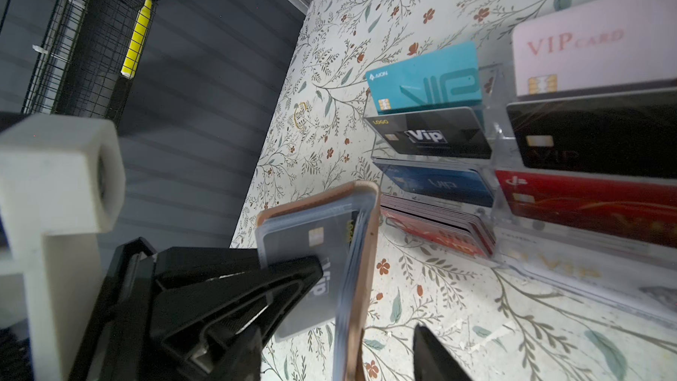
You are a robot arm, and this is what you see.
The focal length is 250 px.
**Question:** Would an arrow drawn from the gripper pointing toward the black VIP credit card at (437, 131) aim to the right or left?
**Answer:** Right

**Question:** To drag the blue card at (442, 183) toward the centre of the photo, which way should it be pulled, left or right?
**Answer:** Left

